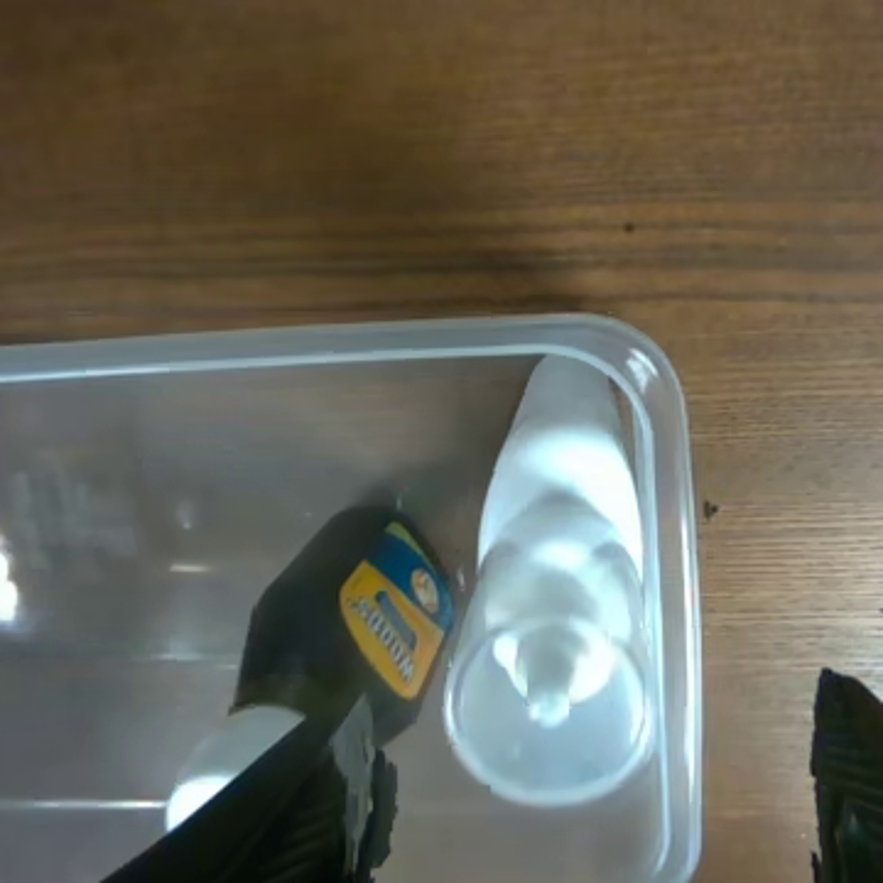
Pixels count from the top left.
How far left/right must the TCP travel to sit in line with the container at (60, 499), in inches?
left: 6.8

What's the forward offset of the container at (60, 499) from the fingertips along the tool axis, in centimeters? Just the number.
16.4

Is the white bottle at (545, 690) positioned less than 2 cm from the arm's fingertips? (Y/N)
N.

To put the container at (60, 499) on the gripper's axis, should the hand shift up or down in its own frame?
down

